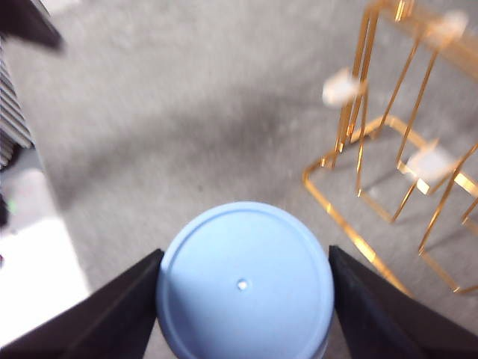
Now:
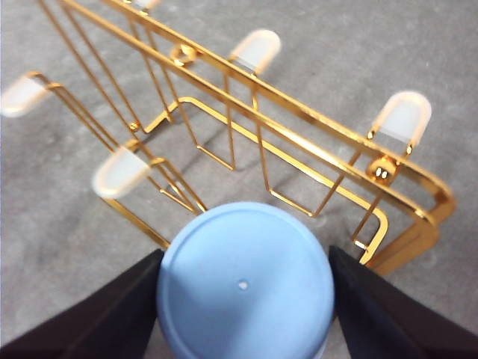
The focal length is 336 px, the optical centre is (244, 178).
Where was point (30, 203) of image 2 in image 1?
[244, 171]
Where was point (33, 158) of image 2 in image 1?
[249, 137]
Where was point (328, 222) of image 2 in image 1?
out of view
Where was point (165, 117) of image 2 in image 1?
[367, 134]
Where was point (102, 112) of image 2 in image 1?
[311, 115]
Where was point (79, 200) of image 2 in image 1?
[284, 180]
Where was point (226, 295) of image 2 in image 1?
moved
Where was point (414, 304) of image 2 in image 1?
on the gripper
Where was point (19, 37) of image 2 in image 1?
[246, 37]
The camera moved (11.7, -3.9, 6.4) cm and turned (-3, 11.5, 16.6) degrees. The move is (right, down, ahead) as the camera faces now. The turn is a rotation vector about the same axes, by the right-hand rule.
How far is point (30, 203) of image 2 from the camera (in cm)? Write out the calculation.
Match in image 1: (244, 171)
Lens distortion: small
With the camera's turn undone = (244, 171) rotated by (3, -11.5, -16.6) degrees = (172, 163)
Disparity in x = 172 - 30 = 142 px
Pixels from centre = 172 - 244 = -72 px
Depth = (focal length * move right - pixels from centre * move ahead) / disparity = (336 * 11.7 - (-72) * 6.4) / 142 = (3931.2 - (-460.8)) / 142 = 4392 / 142 = 30.9 cm
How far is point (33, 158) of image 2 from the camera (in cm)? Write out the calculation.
Match in image 1: (249, 137)
Lens distortion: small
With the camera's turn undone = (249, 137) rotated by (3, -11.5, -16.6) degrees = (167, 128)
Disparity in x = 167 - 33 = 134 px
Pixels from centre = 167 - 244 = -77 px
Depth = (focal length * move right - pixels from centre * move ahead) / disparity = (336 * 11.7 - (-77) * 6.4) / 134 = (3931.2 - (-492.8)) / 134 = 4424 / 134 = 33.0 cm
